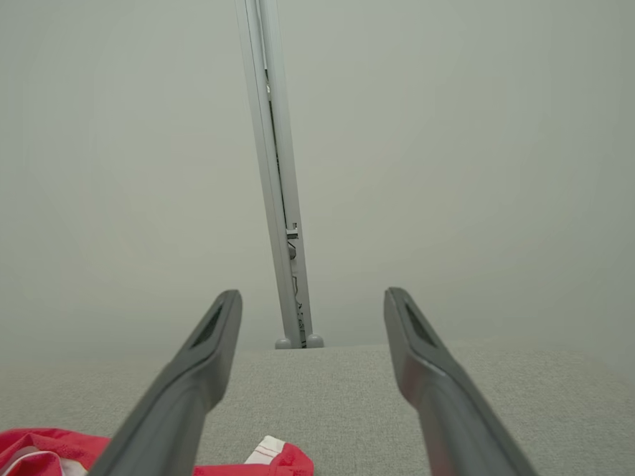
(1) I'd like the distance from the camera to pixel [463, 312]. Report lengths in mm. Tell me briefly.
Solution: Depth: 761 mm.
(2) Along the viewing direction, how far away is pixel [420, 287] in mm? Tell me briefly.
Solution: It's 758 mm away.
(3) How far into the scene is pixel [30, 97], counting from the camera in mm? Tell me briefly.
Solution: It's 673 mm away.
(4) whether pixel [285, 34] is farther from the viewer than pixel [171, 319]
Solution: No
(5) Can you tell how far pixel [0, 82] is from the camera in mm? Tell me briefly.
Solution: Estimated at 657 mm.
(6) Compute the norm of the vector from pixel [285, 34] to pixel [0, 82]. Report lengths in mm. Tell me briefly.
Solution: 575 mm
